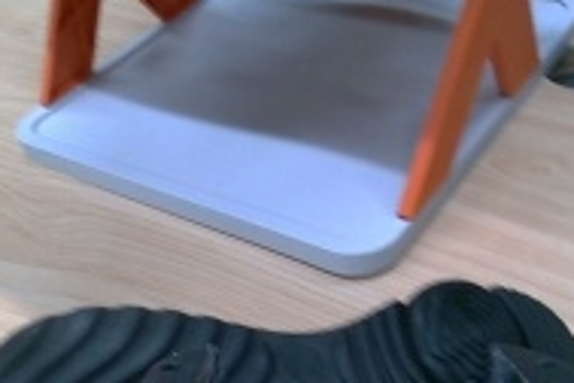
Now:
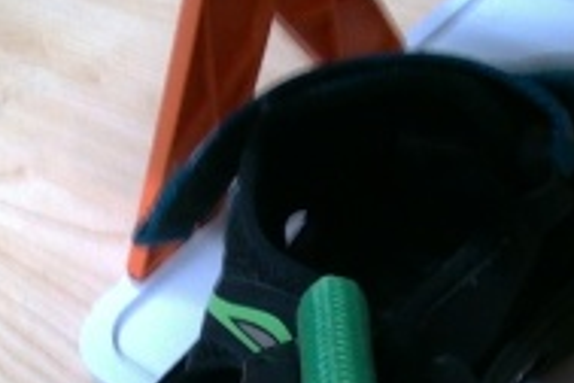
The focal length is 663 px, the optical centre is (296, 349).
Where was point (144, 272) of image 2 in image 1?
[49, 101]
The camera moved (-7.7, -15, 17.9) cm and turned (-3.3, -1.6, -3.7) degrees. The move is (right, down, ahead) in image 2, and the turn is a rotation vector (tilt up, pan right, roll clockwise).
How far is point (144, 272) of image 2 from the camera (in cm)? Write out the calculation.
Match in image 1: (49, 101)
Lens distortion: small
Without the rotation = (49, 101) rotated by (3.3, 1.6, 3.7) degrees = (82, 44)
Shift in y = 44 − 272 = -228 px
Pixels from centre = 44 − 349 = -305 px
Depth = (focal length × move down − pixels from centre × move ahead) ÷ shift = (663 × (-15) − (-305) × 17.9) ÷ (-228) = (-9945 − (-5459.5)) ÷ (-228) = -4485.5 ÷ (-228) = 19.7 cm
